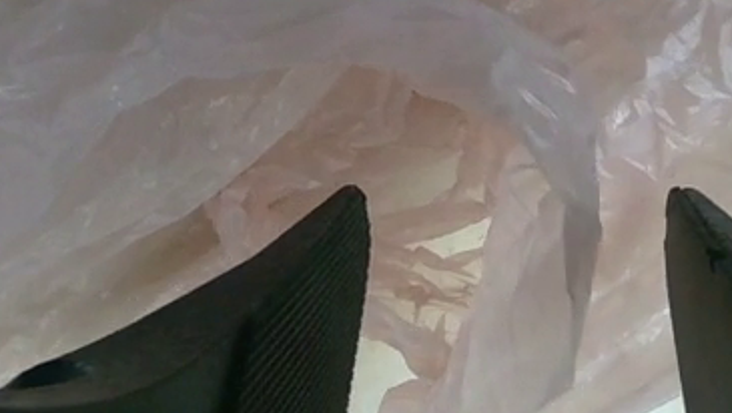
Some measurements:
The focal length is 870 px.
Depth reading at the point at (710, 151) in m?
Along the camera's viewing axis, the point at (710, 151) is 0.172 m out.
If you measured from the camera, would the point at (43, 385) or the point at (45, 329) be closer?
Between the point at (43, 385) and the point at (45, 329), the lens is nearest to the point at (43, 385).
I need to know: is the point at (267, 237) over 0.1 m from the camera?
yep
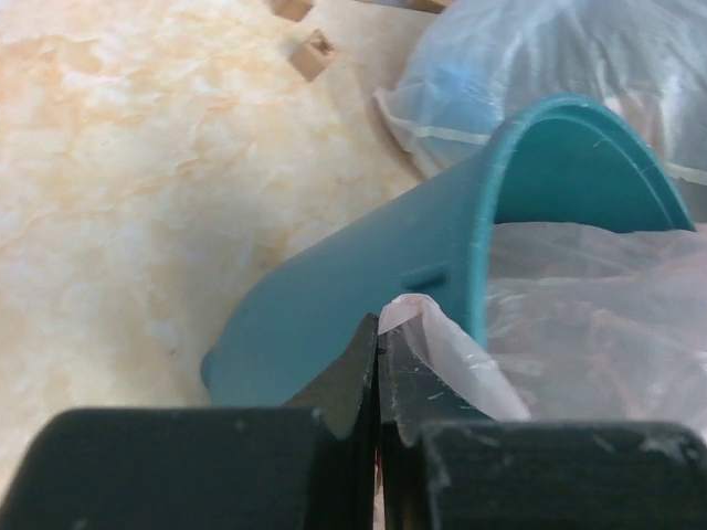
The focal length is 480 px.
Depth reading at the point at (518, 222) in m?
Along the camera's viewing axis, the point at (518, 222) is 0.270 m out.
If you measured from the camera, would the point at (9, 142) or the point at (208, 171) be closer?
Between the point at (9, 142) and the point at (208, 171), the lens is nearest to the point at (9, 142).
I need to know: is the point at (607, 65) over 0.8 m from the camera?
nope
